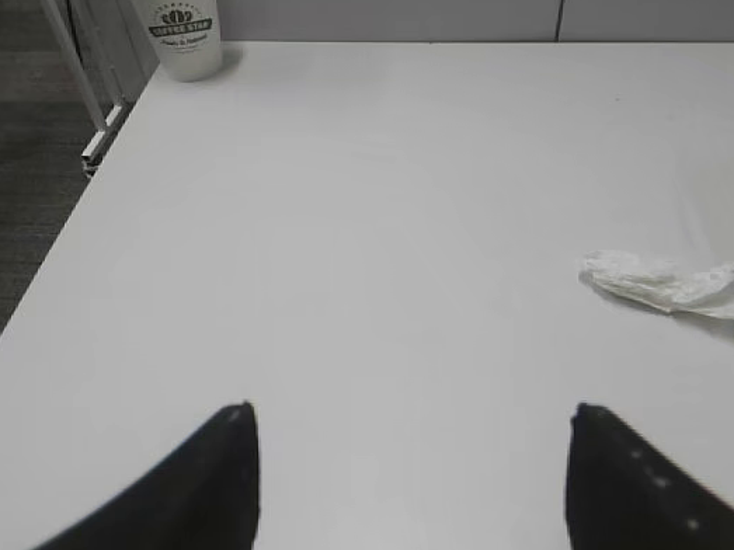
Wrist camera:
The estimated depth of the spot at pixel (545, 466) from the camera is 0.362 metres.
The estimated depth of the paper coffee cup at (170, 13) from the camera is 0.620 metres.
The estimated depth of the spot at pixel (197, 456) from the camera is 0.097 metres.
The estimated depth of the spot at pixel (219, 112) from the camera is 0.636 metres.
The estimated depth of the spot at pixel (705, 407) from the camera is 0.379 metres.
The estimated depth of the spot at pixel (299, 164) from the camera is 0.571 metres.
Measured in 3D, the distance from the spot at pixel (299, 164) to the paper coffee cup at (170, 13) is 0.189 metres.
From the viewpoint of this photo, the spot at pixel (395, 218) is 0.515 metres away.
